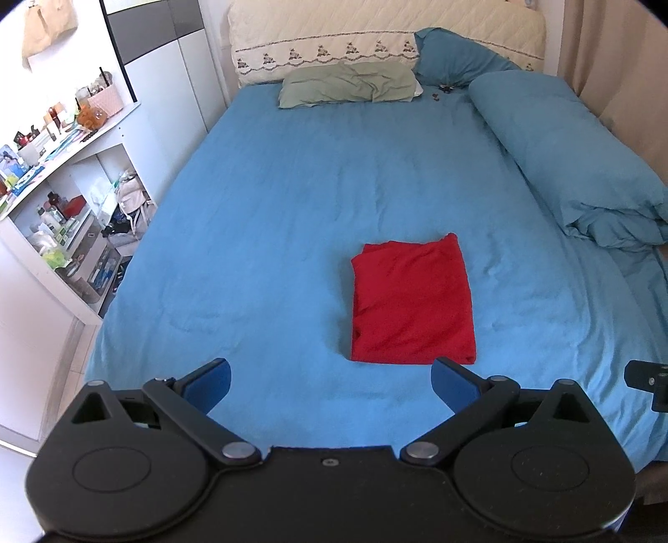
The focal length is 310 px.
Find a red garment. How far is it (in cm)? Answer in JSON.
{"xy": [413, 301], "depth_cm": 58.0}
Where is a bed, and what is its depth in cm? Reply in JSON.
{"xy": [292, 209], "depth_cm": 79.5}
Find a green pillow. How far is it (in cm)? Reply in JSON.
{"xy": [347, 84], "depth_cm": 117.0}
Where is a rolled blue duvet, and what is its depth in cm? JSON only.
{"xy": [576, 167], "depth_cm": 57.7}
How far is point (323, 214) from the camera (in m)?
0.77
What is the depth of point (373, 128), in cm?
103.7
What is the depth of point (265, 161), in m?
0.95
